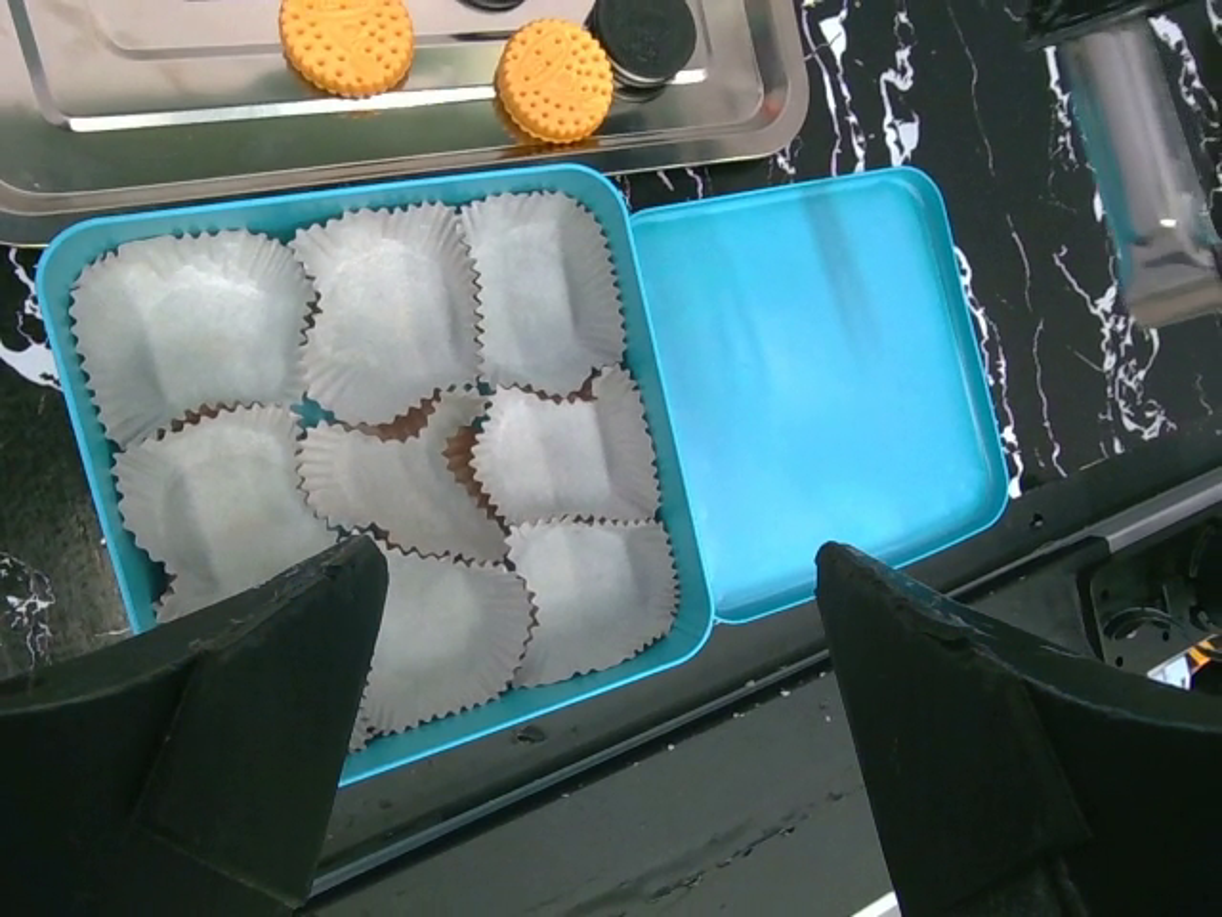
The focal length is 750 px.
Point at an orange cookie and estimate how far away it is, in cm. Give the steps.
Position in the image: (350, 46)
Opposite edges: (285, 48), (413, 48)
Apparent span = 413 − 285 = 128 px
True span ≈ 4.6 cm
Distance = focal length × true span ÷ apparent span = 750 × 4.6 ÷ 128 = 27.0 cm
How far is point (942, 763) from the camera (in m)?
0.097
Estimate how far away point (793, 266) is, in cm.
35.2
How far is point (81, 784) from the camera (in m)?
0.063
